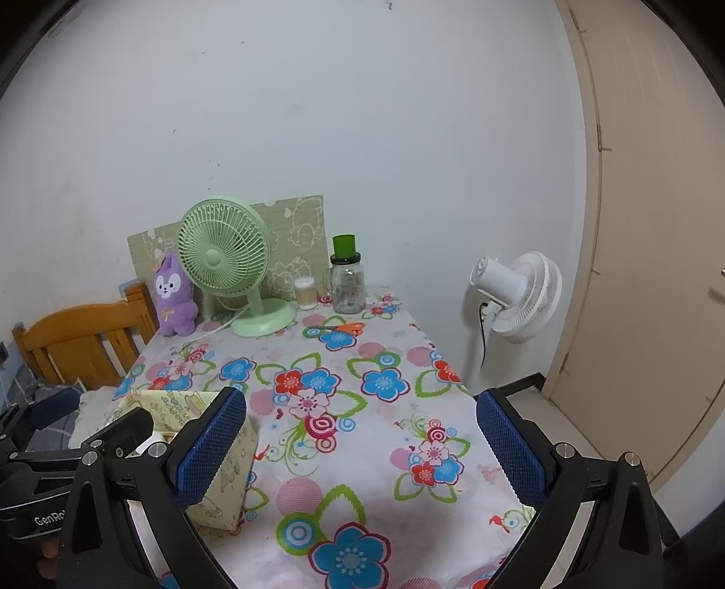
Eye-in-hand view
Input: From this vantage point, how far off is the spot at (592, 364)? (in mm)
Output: Depth: 899 mm.
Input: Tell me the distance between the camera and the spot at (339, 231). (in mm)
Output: It's 733 mm away.
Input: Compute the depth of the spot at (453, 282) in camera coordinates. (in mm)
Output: Close to 877 mm.
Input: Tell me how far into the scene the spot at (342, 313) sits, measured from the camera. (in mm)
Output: I'd estimate 687 mm.
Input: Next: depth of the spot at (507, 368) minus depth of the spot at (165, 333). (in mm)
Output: It's 525 mm farther away.
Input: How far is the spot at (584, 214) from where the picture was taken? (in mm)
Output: Somewhere near 852 mm.
